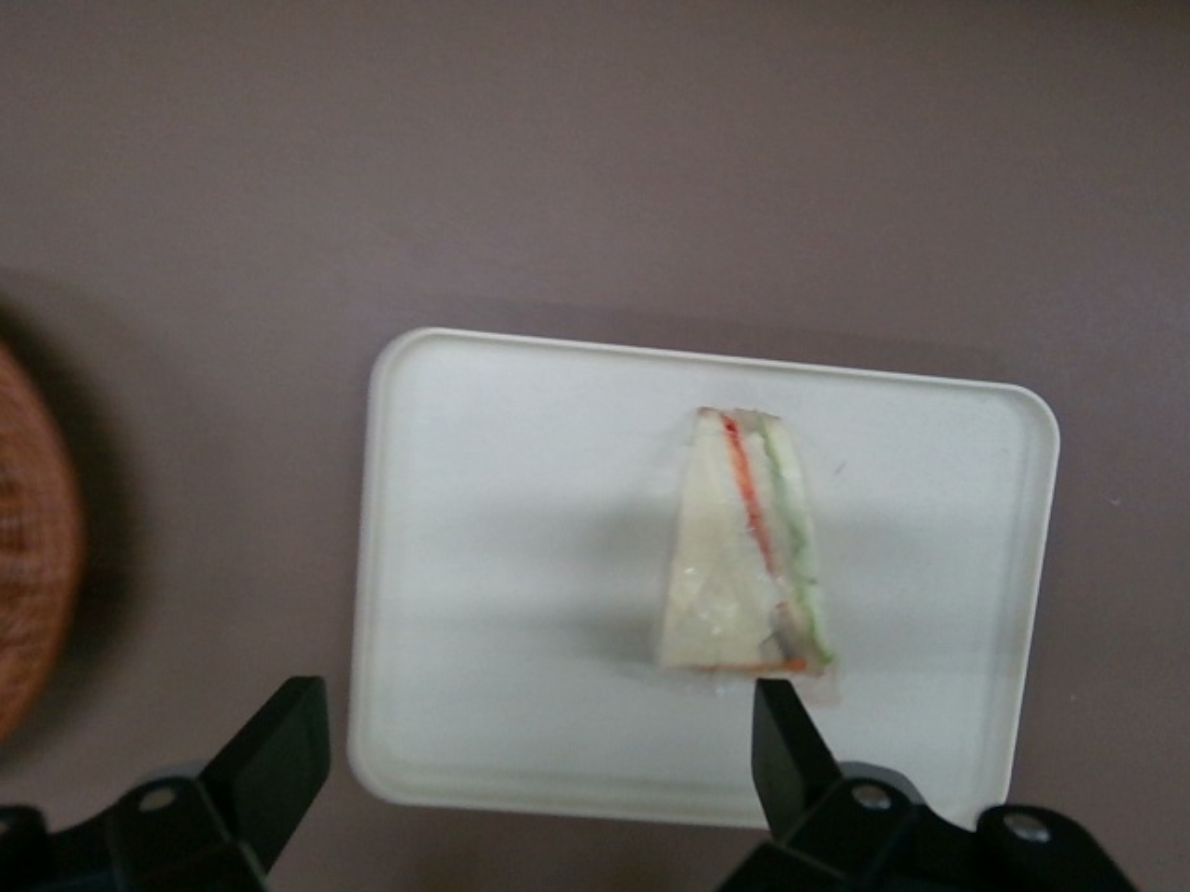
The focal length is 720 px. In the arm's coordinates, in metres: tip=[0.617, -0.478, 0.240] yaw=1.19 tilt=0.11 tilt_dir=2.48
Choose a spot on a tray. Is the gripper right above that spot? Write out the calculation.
Tray: pixel (527, 456)
Going straight down, the gripper lands at: (562, 525)
Error right in the picture ≈ -0.018 m
Error up in the picture ≈ 0.038 m
Picture right, in the arm's axes = (cos(yaw), sin(yaw)) = (cos(1.19), sin(1.19)) = (0.372, 0.928)
Picture up, in the arm's axes = (-sin(yaw), cos(yaw)) = (-0.928, 0.372)
Move = error right · picture right + error up · picture up = -0.018 · (0.372, 0.928) + 0.038 · (-0.928, 0.372) = (-0.042, -0.003) m
Goal = tip + move = (0.617, -0.478) + (-0.042, -0.003) = (0.575, -0.481) m
Length of the move = √((-0.042)² + (-0.003)²) = 0.042 m
Lined up (within 0.02 m)? 0.042 ≥ 0.02, so no
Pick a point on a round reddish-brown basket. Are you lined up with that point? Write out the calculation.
Round reddish-brown basket: pixel (39, 493)
Going straight down, the gripper lands at: (562, 525)
Error right in the picture ≈ -0.248 m
Error up in the picture ≈ 0.026 m
Picture right, in the arm's axes = (cos(yaw), sin(yaw)) = (cos(1.19), sin(1.19)) = (0.372, 0.928)
Picture up, in the arm's axes = (-sin(yaw), cos(yaw)) = (-0.928, 0.372)
Move = error right · picture right + error up · picture up = -0.248 · (0.372, 0.928) + 0.026 · (-0.928, 0.372) = (-0.116, -0.220) m
Goal = tip + move = (0.617, -0.478) + (-0.116, -0.220) = (0.501, -0.698) m
Length of the move = √((-0.116)² + (-0.220)²) = 0.249 m
Lined up (within 0.02 m)? 0.249 ≥ 0.02, so no
